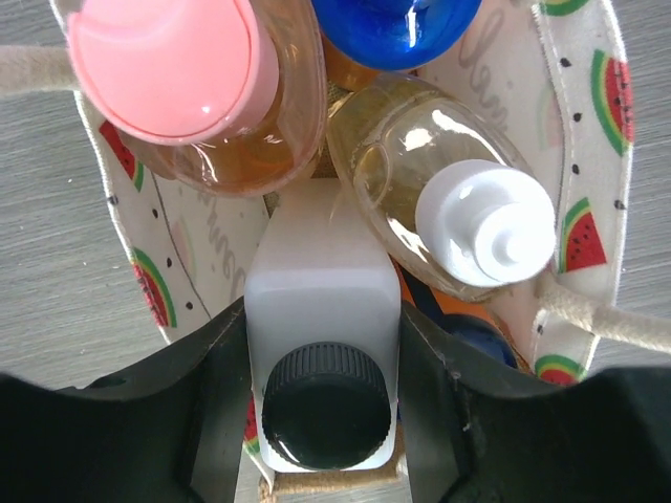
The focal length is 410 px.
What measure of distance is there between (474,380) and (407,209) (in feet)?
0.20

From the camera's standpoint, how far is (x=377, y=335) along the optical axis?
0.12m

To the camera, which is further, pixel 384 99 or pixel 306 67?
pixel 384 99

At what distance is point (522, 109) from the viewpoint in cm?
16.3

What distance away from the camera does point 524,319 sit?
18.3cm

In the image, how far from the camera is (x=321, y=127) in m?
0.12

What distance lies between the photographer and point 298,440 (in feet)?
0.36

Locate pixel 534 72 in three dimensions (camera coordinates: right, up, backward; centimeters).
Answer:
(7.5, 6.7, -14.9)

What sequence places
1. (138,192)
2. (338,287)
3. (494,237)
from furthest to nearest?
(138,192), (338,287), (494,237)

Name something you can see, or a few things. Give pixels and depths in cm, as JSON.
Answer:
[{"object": "dark cap", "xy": [326, 409], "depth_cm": 10.8}, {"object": "white cap", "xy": [440, 200], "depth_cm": 10.2}]

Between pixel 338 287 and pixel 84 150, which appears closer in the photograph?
pixel 338 287

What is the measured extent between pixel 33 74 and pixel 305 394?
0.10 metres

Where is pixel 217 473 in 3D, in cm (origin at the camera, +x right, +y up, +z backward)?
(-2.7, -5.3, -10.0)

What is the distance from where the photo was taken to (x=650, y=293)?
1.017 ft

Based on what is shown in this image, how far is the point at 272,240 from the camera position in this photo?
137 mm

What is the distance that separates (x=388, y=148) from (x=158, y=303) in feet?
0.30

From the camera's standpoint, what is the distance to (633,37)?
252 mm

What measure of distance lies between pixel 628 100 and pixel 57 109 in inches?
11.66
